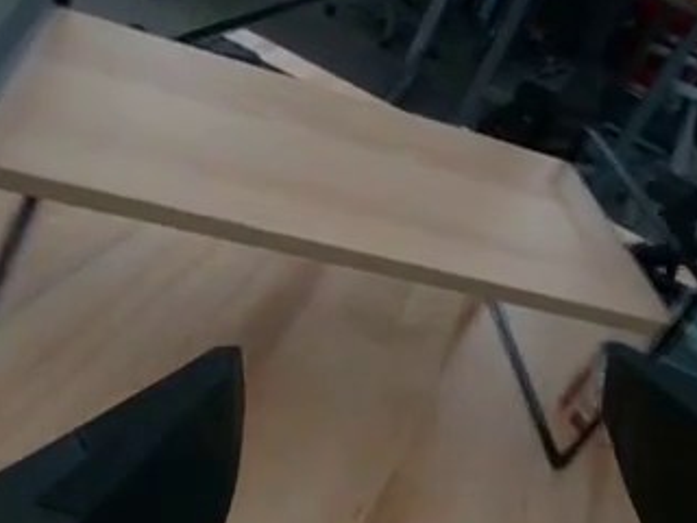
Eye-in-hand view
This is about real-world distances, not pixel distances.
- What's the distance between point x=430, y=55 and point x=515, y=327? Answer in a sentence.
- Point x=430, y=55 and point x=515, y=327 sit about 3.480 metres from each other.
- What's the distance between point x=377, y=225 and point x=262, y=221? Answer in a sentence.
- Point x=377, y=225 and point x=262, y=221 sit about 0.071 metres from each other.
- What's the distance between point x=515, y=114 and point x=549, y=247? Answer in a sentence.
- Point x=515, y=114 and point x=549, y=247 sit about 0.274 metres from each other.
- Looking at this photo, what's the depth of point x=515, y=327? Answer in a sentence.
- In camera coordinates, point x=515, y=327 has a depth of 0.632 metres.
